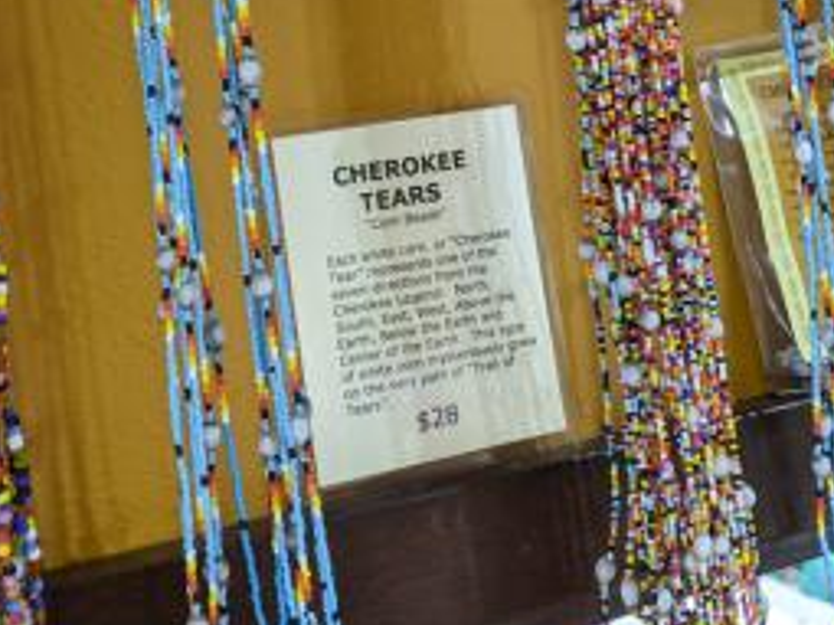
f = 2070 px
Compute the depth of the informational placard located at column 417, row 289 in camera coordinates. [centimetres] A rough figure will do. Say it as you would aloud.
eighty-three centimetres
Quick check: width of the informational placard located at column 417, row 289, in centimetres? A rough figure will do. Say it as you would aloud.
ten centimetres
